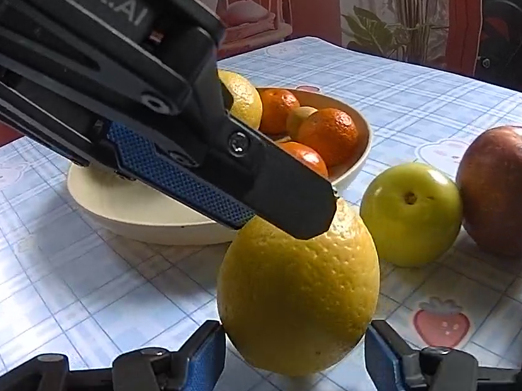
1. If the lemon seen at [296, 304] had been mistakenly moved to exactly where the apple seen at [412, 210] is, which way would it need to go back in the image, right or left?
left
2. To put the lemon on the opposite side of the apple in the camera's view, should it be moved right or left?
right
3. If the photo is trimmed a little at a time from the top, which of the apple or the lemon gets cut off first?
the apple
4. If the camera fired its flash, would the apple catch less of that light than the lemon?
yes
